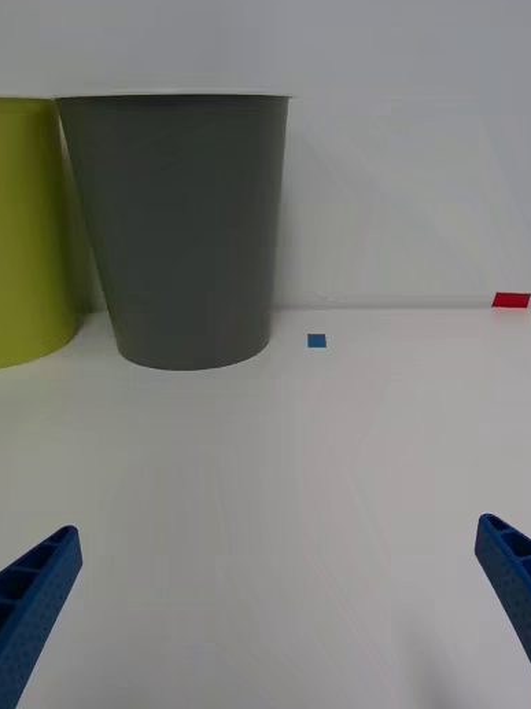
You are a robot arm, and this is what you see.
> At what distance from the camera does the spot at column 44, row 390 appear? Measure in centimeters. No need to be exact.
50
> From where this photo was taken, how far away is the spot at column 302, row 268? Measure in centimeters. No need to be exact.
64
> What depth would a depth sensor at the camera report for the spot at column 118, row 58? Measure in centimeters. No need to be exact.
58
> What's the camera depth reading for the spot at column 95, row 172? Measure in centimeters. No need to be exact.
45
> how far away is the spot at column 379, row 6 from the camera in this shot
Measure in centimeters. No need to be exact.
53
